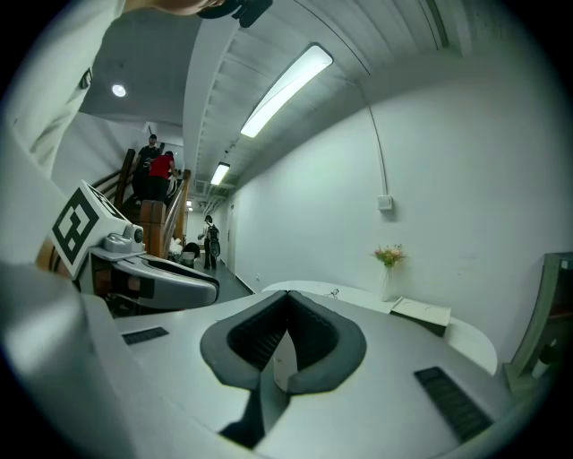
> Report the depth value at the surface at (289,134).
~169.6 cm
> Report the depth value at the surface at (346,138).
~99.4 cm
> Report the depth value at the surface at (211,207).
~445.7 cm
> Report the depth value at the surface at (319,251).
~118.9 cm
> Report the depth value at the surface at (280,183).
~178.4 cm
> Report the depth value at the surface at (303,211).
~138.3 cm
